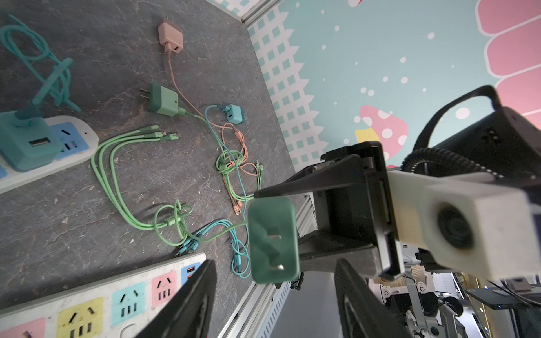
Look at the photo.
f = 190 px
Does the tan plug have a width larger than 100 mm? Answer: no
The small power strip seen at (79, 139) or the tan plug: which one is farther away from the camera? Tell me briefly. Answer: The tan plug.
